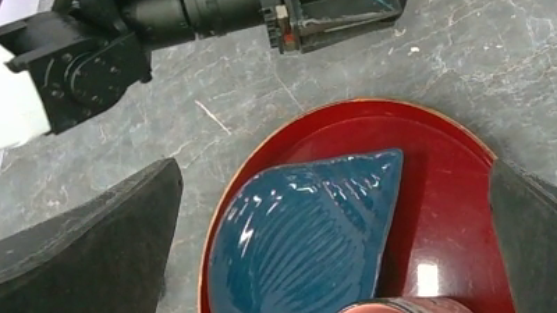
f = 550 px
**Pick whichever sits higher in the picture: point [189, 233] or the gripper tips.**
the gripper tips

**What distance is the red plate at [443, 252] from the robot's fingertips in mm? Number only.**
301

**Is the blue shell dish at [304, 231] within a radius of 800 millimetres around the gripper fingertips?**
yep

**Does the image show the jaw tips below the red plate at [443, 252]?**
nope

